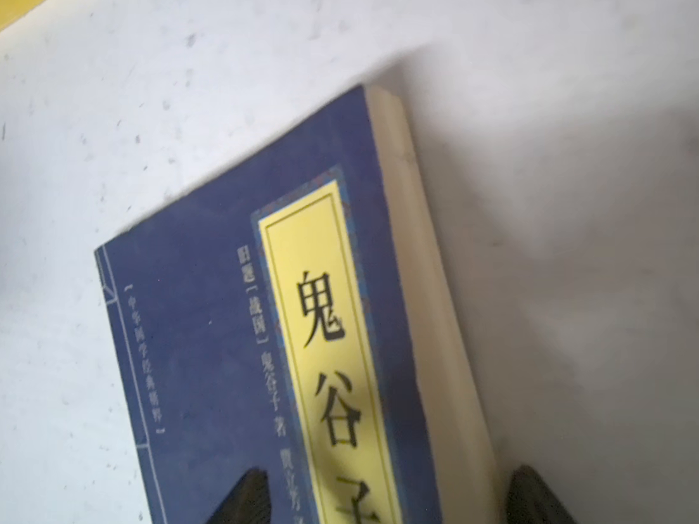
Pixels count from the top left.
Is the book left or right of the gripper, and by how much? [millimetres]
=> left 23 mm
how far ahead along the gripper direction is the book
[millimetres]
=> around 22 mm
